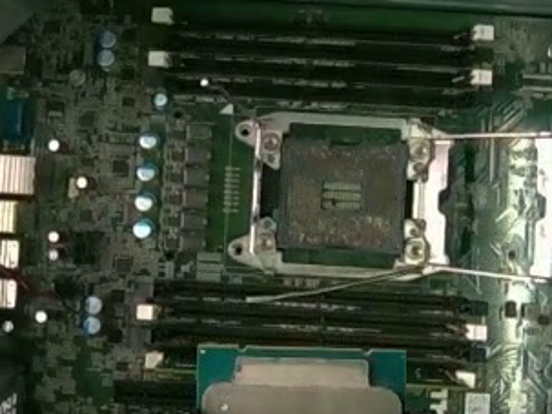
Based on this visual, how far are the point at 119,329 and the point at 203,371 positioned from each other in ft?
0.636

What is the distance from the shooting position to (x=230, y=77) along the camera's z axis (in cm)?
34.0

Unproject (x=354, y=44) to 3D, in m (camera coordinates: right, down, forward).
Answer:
(0.037, -0.077, 0.341)

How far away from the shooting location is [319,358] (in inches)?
6.59

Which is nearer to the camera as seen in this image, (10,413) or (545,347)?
(10,413)

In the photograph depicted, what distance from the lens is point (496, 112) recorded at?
34.4 cm

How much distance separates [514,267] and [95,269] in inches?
7.74

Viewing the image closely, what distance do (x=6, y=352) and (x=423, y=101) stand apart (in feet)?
0.744

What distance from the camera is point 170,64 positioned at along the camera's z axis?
1.080 ft

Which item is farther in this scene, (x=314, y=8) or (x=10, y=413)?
(x=314, y=8)

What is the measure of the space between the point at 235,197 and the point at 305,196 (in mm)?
33

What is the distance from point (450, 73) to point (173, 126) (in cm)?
13.3

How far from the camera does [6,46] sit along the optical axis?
1.033 feet

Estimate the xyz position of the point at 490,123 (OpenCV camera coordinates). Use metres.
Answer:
(0.102, -0.040, 0.345)

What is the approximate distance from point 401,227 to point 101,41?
0.542 feet

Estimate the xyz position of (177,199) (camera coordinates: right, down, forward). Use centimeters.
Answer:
(-4.6, -0.4, 34.0)

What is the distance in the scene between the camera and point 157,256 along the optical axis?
0.342m

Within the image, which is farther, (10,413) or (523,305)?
(523,305)

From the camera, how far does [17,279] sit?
32.7 cm

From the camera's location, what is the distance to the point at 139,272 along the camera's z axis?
34.1cm

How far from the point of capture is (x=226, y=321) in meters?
0.342
